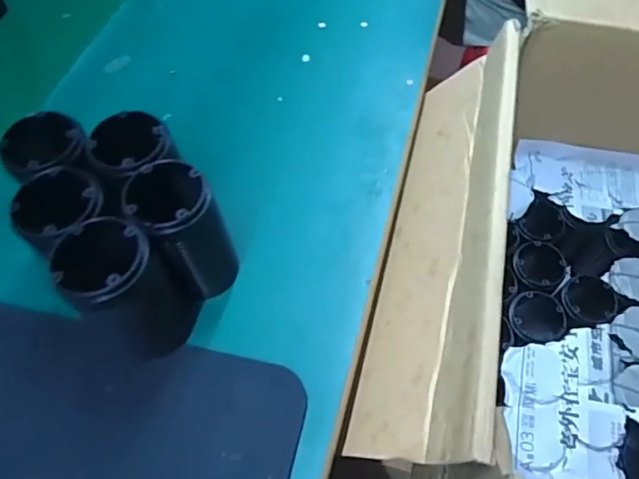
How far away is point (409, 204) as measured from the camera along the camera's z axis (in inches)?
18.11

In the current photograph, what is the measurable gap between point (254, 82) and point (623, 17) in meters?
0.36

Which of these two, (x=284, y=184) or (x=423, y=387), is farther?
(x=284, y=184)

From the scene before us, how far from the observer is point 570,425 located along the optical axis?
437 mm

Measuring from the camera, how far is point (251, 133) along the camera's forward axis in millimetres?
481

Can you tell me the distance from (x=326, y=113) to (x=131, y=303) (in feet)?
0.86

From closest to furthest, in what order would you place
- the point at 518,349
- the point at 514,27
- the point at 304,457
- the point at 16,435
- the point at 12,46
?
1. the point at 304,457
2. the point at 514,27
3. the point at 518,349
4. the point at 16,435
5. the point at 12,46

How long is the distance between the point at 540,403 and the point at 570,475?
5.9 centimetres

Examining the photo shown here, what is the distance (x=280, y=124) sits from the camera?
49.1 cm

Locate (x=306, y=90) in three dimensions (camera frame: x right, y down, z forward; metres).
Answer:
(-0.011, -0.150, 0.515)

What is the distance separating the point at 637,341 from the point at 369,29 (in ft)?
1.37

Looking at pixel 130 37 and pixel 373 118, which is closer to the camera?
pixel 373 118

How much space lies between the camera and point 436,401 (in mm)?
326

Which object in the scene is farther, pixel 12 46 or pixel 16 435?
pixel 12 46

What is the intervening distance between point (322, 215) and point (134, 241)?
0.19 metres

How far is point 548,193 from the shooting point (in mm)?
545

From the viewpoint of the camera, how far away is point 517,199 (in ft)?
1.75

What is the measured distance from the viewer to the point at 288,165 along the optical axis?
1.557ft

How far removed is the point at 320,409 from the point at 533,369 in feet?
0.72

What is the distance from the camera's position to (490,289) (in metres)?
0.31

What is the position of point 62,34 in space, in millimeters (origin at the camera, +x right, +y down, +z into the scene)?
(-302, -245, 635)

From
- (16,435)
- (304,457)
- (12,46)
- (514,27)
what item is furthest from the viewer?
(12,46)

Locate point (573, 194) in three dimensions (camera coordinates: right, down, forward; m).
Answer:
(0.284, -0.051, 0.548)
